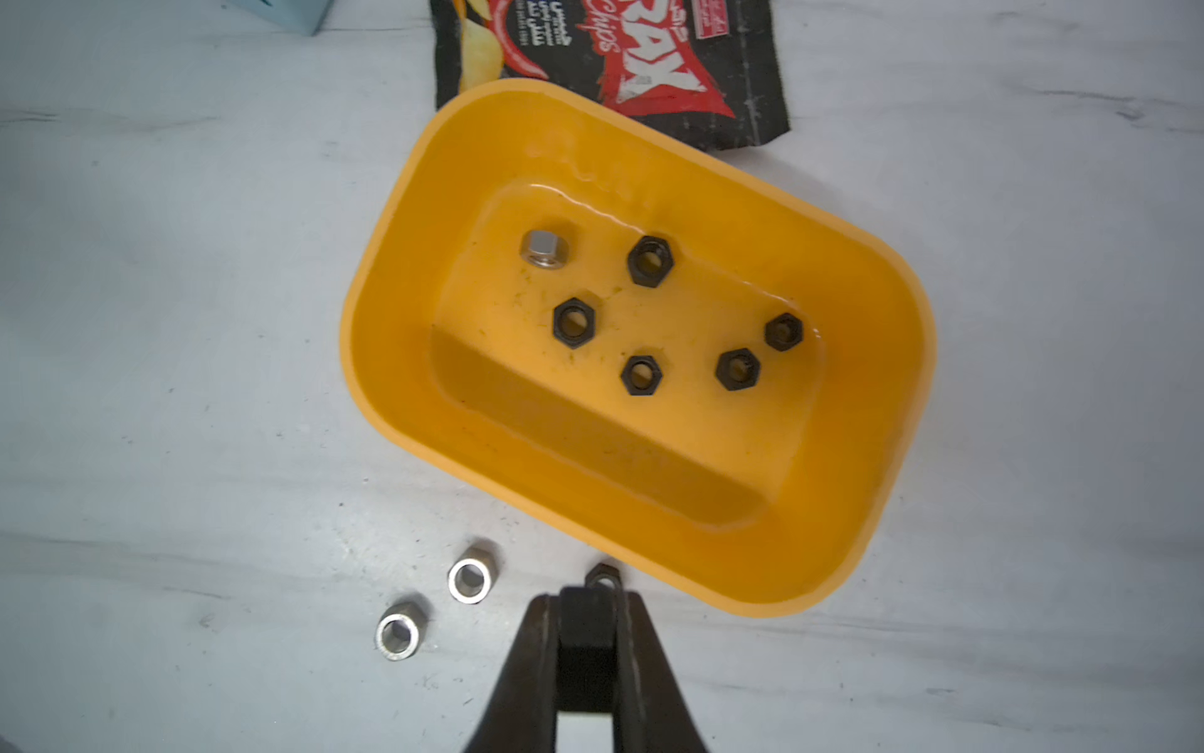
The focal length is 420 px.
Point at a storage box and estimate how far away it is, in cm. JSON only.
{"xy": [390, 364], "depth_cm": 21.0}
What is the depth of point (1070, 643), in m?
0.24
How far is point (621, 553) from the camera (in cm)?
17.8
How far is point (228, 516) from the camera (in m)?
0.24
